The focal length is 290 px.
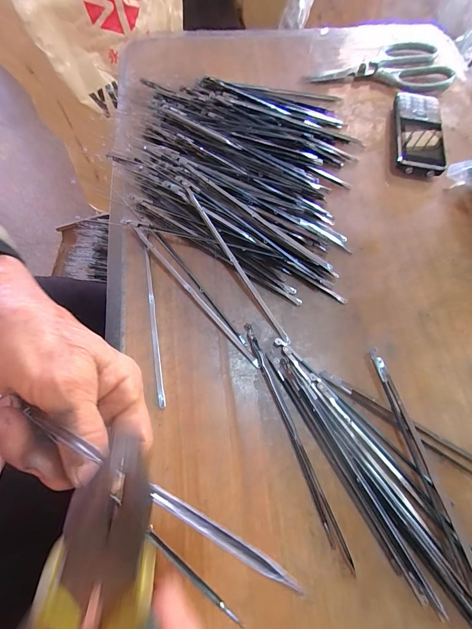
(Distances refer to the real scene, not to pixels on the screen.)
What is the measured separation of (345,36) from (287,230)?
1.155ft

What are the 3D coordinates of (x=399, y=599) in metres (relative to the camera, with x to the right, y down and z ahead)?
(0.106, 0.185, 0.190)

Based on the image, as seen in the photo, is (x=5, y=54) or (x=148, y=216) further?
(x=5, y=54)

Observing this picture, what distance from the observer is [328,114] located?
0.364 m

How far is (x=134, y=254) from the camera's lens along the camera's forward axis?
11.06 inches

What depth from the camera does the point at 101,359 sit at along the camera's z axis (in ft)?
0.558

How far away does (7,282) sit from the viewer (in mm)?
173

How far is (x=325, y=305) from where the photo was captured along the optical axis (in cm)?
27.1

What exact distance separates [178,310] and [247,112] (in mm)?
246

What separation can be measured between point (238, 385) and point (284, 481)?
7.7 cm

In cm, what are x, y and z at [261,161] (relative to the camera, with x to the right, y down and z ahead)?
(2.7, -16.1, 30.9)

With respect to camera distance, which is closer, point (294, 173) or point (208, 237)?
point (208, 237)

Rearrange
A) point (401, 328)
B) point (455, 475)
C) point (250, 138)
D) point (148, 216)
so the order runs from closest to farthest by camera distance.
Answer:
1. point (455, 475)
2. point (401, 328)
3. point (148, 216)
4. point (250, 138)

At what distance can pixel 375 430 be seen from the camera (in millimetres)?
229

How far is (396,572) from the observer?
195 mm

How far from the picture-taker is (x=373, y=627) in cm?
18.5

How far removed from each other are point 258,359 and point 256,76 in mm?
397

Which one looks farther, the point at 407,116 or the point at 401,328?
the point at 407,116

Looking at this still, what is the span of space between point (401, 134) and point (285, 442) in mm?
360

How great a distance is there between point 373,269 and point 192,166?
204mm

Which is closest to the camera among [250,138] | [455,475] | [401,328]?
[455,475]

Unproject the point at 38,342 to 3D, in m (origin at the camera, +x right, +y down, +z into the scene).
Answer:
(-0.104, 0.015, 0.154)

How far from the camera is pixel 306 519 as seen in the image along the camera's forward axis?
0.206 m
